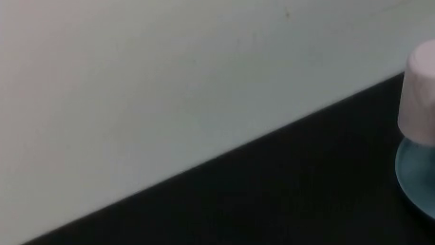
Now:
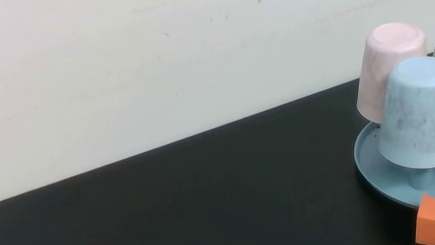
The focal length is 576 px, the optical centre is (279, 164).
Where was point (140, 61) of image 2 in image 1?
[169, 88]
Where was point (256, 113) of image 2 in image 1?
[290, 123]
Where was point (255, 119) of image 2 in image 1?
[288, 130]
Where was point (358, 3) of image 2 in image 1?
[391, 1]
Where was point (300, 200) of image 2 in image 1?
[344, 226]
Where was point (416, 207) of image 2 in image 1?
out of view
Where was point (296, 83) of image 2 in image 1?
[329, 88]
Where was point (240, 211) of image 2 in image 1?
[283, 241]
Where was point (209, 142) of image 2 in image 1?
[244, 160]
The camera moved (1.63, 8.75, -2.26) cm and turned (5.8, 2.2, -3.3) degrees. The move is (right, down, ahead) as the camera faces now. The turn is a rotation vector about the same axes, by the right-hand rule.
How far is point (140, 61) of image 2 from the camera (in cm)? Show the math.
Match in image 1: (169, 88)
Lens distortion: small
With the camera's turn undone = (169, 88) rotated by (-5.8, -2.2, 3.3) degrees = (150, 140)
Parallax in y = 140 - 61 = 79 px
Pixels from centre = 140 - 164 = -24 px
Depth = (focal length * move down - pixels from centre * move ahead) / parallax = (576 * 8.75 - (-24) * (-2.26)) / 79 = (5040 - 54.24) / 79 = 4985.76 / 79 = 63.1 cm
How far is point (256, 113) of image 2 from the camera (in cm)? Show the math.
Match in image 1: (290, 123)
Lens distortion: small
With the camera's turn undone = (290, 123) rotated by (-5.8, -2.2, 3.3) degrees = (269, 181)
Parallax in y = 181 - 113 = 68 px
Pixels from centre = 181 - 164 = 17 px
Depth = (focal length * move down - pixels from centre * move ahead) / parallax = (576 * 8.75 - 17 * (-2.26)) / 68 = (5040 - (-38.42)) / 68 = 5078.42 / 68 = 74.7 cm
